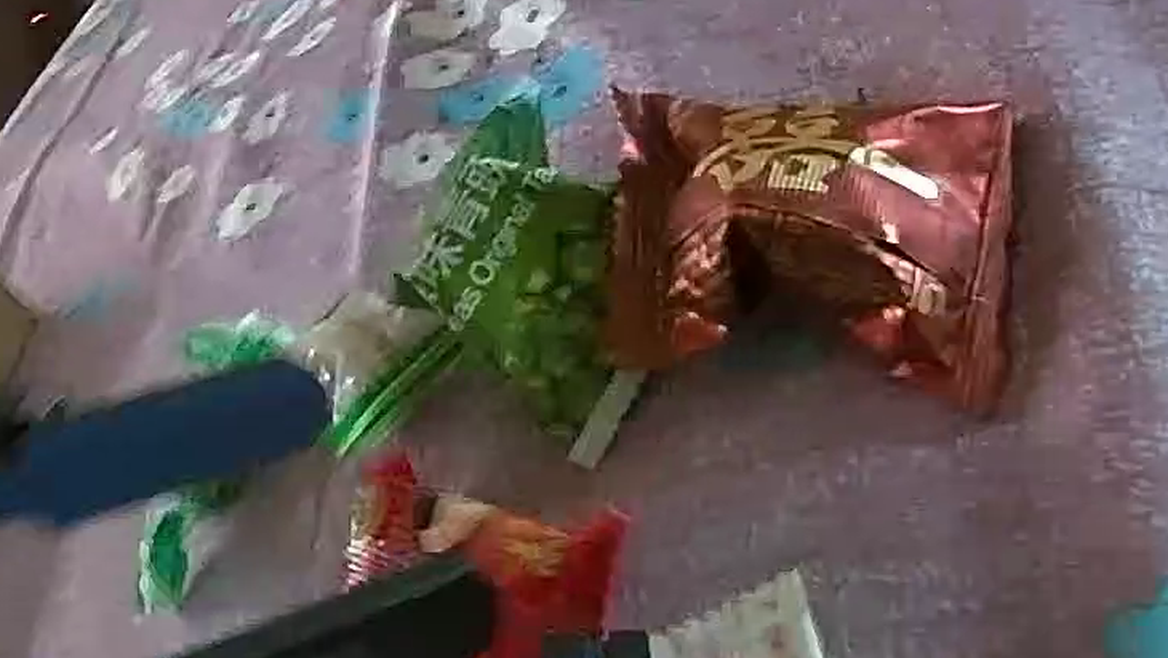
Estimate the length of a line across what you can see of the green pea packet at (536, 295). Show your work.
Real span ~ 3.3 cm
Edge pixels: (474, 359), (611, 220)
Span in pixels = sqrt((611 - 474)**2 + (359 - 220)**2) = 195 px
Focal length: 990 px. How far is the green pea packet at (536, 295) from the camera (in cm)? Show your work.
Depth = focal length * real span / span in pixels = 990 * 3.3 / 195 = 16.8 cm
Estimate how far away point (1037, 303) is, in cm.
13.3
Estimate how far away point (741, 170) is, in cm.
14.0
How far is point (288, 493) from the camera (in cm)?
20.0
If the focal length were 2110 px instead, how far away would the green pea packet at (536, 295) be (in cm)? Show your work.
Depth = focal length * real span / span in pixels = 2110 * 3.3 / 195 = 35.7 cm
